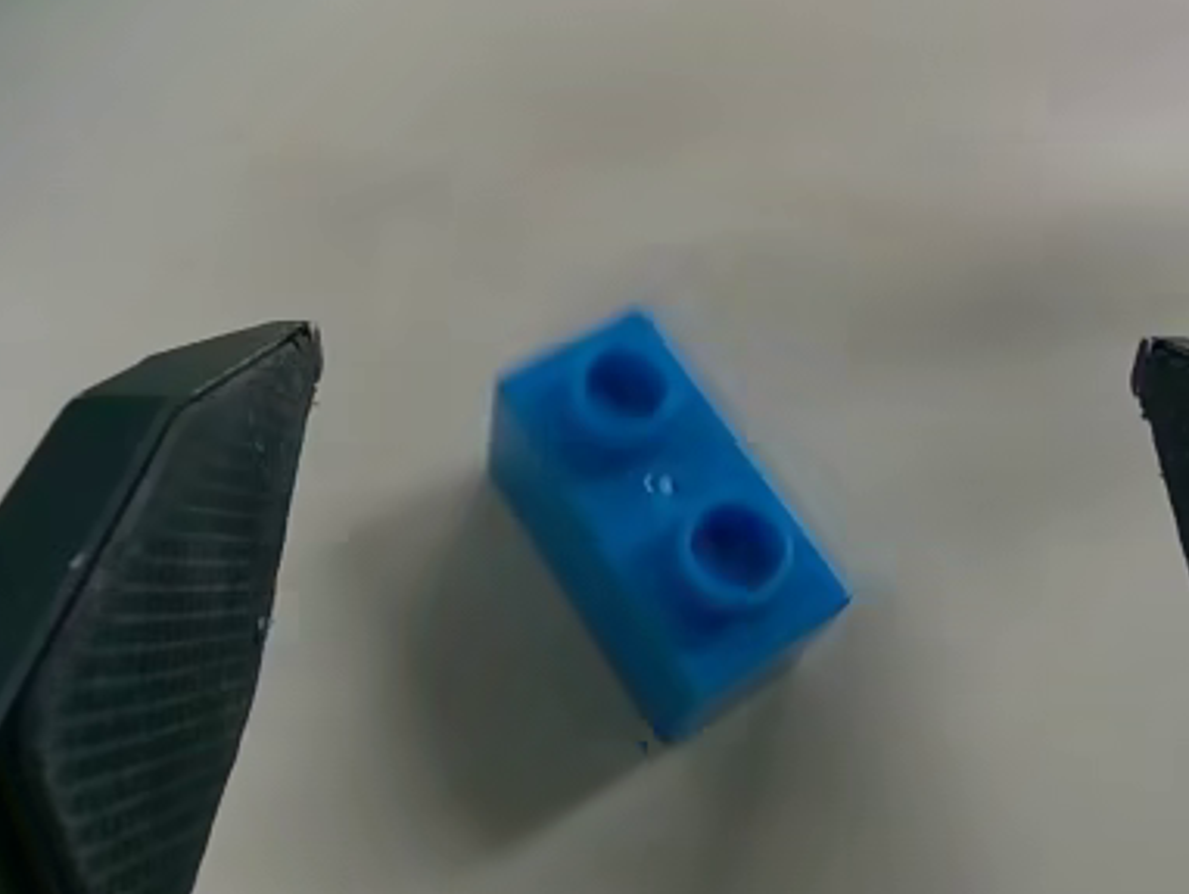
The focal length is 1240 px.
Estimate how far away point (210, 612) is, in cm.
7.6
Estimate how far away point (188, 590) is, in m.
0.072
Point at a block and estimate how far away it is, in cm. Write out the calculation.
Position in the image: (667, 524)
Opposite edges: (551, 350), (762, 677)
Span in pixels = sqrt((762 - 551)^2 + (677 - 350)^2) = 389 px
Actual span ≈ 3.5 cm
Depth = focal length * actual span / span in pixels = 1240 * 3.5 / 389 = 11.2 cm
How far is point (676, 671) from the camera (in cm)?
10.6
